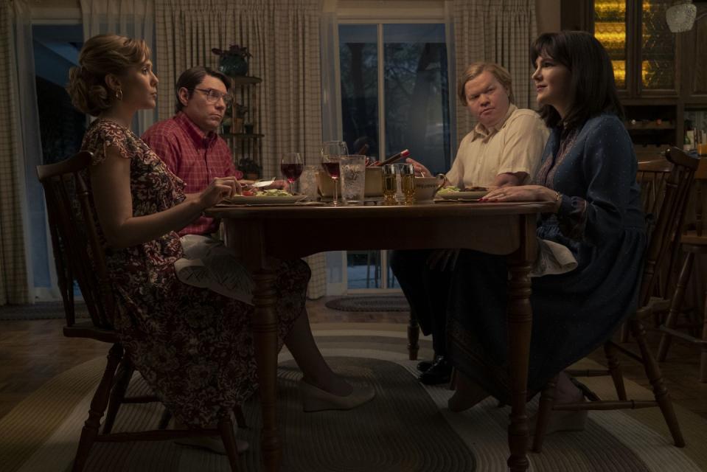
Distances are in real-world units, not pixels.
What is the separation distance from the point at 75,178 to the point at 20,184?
11.6 ft

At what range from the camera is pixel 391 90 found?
17.7 feet

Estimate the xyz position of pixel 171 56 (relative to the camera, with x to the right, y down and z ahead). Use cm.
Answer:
(-127, -125, 461)

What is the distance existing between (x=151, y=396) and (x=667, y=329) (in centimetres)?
197

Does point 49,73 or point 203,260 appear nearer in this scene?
point 203,260

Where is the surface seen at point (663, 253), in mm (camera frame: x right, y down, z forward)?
(889, 50, 1895)

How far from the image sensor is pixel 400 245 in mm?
1502

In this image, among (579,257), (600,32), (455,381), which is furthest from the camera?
(600,32)

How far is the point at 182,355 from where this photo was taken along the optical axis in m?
1.65

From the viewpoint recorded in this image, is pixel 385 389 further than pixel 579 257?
Yes

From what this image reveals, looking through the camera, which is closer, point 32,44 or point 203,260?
point 203,260

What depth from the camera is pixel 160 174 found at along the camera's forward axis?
5.76 feet

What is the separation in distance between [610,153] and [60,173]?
1407 millimetres

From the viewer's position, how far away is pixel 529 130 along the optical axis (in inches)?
99.3

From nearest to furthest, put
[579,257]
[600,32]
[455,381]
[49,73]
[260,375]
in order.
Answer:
[260,375] < [579,257] < [455,381] < [600,32] < [49,73]

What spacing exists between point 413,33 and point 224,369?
4.20m

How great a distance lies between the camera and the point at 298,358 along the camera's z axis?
7.09 feet

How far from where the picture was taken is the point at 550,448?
6.11 feet

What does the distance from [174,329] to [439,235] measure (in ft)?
2.30

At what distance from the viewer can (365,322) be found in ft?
12.8

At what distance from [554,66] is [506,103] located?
70cm

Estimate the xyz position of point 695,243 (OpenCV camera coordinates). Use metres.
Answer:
(1.39, 0.03, 2.69)

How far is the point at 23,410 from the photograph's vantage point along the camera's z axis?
2312mm
